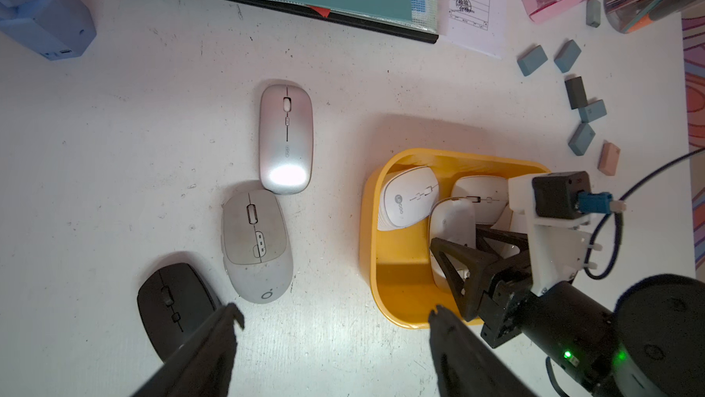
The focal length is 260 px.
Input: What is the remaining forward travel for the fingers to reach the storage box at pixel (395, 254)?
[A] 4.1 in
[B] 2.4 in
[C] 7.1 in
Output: [C]
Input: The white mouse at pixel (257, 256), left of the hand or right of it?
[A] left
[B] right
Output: [A]
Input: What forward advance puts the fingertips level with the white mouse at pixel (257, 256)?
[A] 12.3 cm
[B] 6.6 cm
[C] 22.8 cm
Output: [A]
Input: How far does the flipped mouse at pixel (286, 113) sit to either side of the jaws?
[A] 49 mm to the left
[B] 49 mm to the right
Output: [A]
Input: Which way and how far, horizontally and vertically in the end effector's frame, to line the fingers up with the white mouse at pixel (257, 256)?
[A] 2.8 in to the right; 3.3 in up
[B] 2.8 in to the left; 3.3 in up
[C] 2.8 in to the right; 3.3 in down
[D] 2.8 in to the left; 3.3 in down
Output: [D]
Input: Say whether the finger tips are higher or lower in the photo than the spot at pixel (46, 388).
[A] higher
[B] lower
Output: [A]
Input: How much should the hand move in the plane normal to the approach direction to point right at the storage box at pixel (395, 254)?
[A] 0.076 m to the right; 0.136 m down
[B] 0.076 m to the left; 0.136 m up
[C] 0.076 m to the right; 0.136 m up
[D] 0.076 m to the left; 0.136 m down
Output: [A]
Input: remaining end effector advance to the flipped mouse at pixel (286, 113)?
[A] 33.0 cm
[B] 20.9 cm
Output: [B]
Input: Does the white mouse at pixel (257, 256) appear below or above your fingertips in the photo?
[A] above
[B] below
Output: [A]
